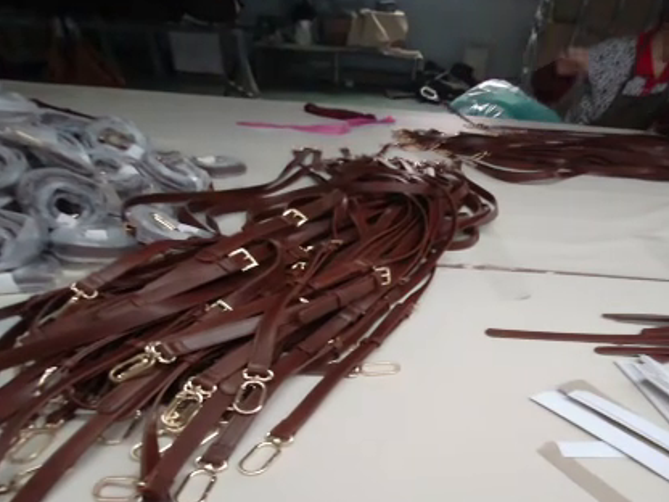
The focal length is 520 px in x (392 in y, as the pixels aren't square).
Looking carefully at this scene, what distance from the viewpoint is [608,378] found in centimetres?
49.1

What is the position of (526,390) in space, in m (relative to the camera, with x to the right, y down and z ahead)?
(0.192, 0.180, 0.473)

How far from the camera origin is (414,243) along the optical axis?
72.7 centimetres

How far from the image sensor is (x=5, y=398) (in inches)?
17.78

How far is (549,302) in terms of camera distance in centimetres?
66.0

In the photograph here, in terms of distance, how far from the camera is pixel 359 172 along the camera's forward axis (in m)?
1.10

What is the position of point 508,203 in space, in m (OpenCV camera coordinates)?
(0.347, -0.119, 1.070)

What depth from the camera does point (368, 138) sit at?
1516 mm

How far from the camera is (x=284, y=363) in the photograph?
485 millimetres

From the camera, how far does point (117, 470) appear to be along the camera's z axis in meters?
0.37

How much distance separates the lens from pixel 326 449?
39.4 cm

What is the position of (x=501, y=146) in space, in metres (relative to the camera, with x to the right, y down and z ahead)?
(0.426, -0.332, 1.418)
